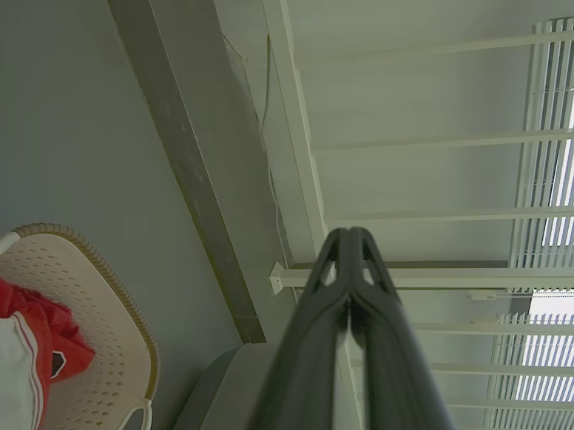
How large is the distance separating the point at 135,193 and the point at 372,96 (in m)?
0.621

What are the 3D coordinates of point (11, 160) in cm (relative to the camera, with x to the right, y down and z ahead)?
(-34.0, -6.8, 48.4)

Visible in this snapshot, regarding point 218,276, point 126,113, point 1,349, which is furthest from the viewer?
point 218,276

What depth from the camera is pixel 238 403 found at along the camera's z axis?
2.203 feet

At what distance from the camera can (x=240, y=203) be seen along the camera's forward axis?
2.997ft

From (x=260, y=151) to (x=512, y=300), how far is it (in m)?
0.832

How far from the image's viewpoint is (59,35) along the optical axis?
1.809 feet

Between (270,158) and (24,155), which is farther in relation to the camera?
(270,158)

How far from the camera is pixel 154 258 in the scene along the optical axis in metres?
0.724

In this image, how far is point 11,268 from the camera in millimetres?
447

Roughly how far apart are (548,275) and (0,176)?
3.620 ft

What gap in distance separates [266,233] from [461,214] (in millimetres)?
535

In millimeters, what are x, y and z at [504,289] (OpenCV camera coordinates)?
(602, 206, 929)

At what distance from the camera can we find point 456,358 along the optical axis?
111.0 centimetres

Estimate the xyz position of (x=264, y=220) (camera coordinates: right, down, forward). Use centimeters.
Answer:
(-6.2, 1.5, 104.7)

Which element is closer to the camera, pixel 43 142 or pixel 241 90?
pixel 43 142

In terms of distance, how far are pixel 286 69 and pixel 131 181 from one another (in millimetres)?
368

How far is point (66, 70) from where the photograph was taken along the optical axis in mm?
559

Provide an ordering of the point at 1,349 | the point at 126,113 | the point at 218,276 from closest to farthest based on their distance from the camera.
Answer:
the point at 1,349
the point at 126,113
the point at 218,276

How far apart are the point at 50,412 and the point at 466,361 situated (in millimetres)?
1103

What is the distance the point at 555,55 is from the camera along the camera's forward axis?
0.684 m

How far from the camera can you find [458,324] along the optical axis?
3.370 feet

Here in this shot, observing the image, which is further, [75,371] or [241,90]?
[241,90]
